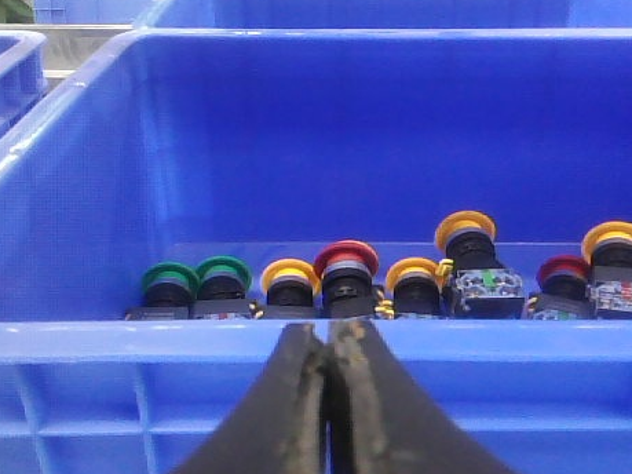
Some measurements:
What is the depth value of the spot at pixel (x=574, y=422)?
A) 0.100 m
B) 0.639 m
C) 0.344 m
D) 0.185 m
D

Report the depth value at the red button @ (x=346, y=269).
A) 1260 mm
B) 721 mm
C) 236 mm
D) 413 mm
D

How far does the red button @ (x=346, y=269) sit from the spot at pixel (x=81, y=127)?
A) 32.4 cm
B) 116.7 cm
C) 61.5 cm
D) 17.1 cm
D

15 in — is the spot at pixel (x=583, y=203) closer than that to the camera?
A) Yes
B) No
B

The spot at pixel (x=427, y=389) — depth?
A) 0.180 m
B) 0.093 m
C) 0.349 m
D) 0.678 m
A

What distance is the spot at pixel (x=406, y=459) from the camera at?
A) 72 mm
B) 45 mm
A

